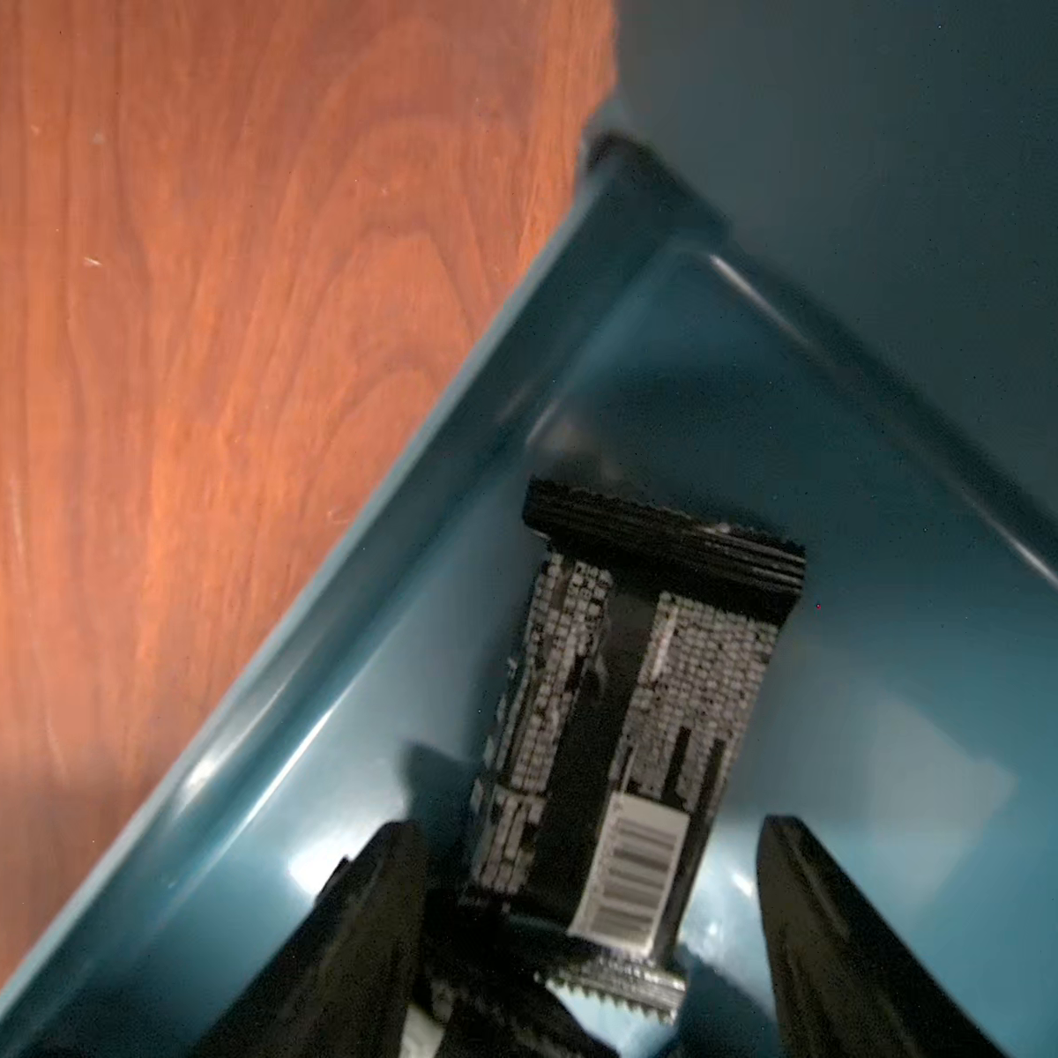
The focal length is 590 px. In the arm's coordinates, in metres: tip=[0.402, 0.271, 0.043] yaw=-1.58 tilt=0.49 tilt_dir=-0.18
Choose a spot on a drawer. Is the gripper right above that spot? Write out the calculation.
Drawer: pixel (920, 643)
Spot straight below the gripper: (599, 825)
Error right in the picture: about 0.070 m
Error up in the picture: about 0.028 m
Picture right, in the arm's axes = (cos(yaw), sin(yaw)) = (cos(-1.58), sin(-1.58)) = (-0.009, -1.000)
Picture up, in the arm's axes = (-sin(yaw), cos(yaw)) = (1.000, -0.009)
Move = error right * picture right + error up * picture up = 0.070 * (-0.009, -1.000) + 0.028 * (1.000, -0.009) = (0.027, -0.070) m
New position = tip + move = (0.402, 0.271) + (0.027, -0.070) = (0.429, 0.201) m
Length of the move = sqrt(0.027^2 + (-0.070)^2) = 0.075 m
Lined up (within 0.02 m)? 0.075 >= 0.02, so no
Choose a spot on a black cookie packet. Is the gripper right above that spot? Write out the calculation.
Black cookie packet: pixel (638, 697)
Spot straight below the gripper: (599, 825)
Error right in the picture: about 0.007 m
Error up in the picture: about 0.022 m
Picture right, in the arm's axes = (cos(yaw), sin(yaw)) = (cos(-1.58), sin(-1.58)) = (-0.009, -1.000)
Picture up, in the arm's axes = (-sin(yaw), cos(yaw)) = (1.000, -0.009)
Move = error right * picture right + error up * picture up = 0.007 * (-0.009, -1.000) + 0.022 * (1.000, -0.009) = (0.022, -0.007) m
New position = tip + move = (0.402, 0.271) + (0.022, -0.007) = (0.424, 0.264) m
Length of the move = sqrt(0.022^2 + (-0.007)^2) = 0.023 m
Lined up (within 0.02 m)? 0.023 >= 0.02, so no
